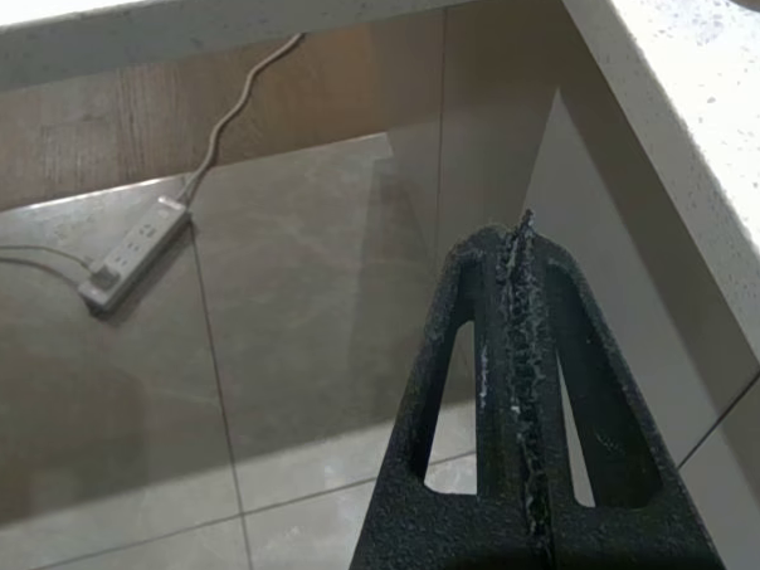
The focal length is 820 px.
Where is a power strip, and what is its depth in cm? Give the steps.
Position in the image: (120, 267)
Edge pixels: (88, 305), (175, 200)
Size in the image = √((175 − 88)² + (305 − 200)²) = 136 px
Real size ≈ 21.7 cm
Depth = focal length × real size ÷ size in the image = 820 × 21.7 ÷ 136 = 130.8 cm
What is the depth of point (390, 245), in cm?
131.0
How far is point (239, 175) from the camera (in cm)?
136.9
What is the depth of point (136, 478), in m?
1.109
